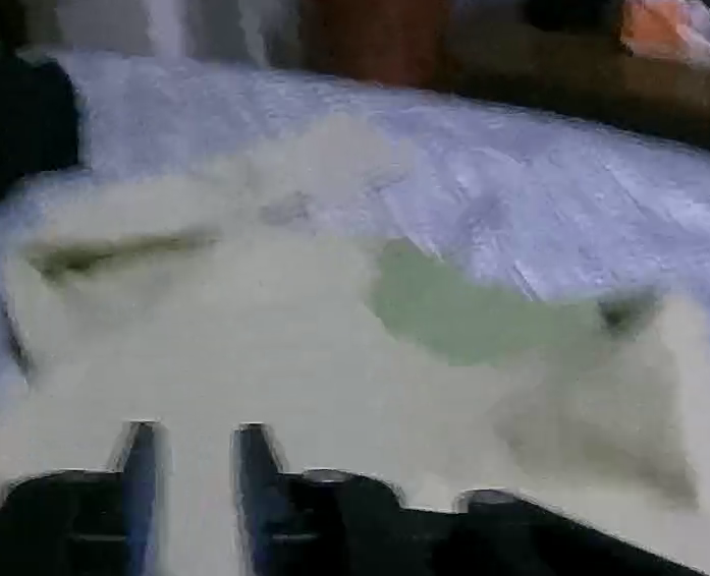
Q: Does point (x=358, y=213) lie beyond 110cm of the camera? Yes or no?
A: No.
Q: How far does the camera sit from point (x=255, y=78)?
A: 67.1cm.
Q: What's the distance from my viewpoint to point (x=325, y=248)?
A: 43.2cm.
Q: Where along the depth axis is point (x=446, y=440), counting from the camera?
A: 31.6cm.
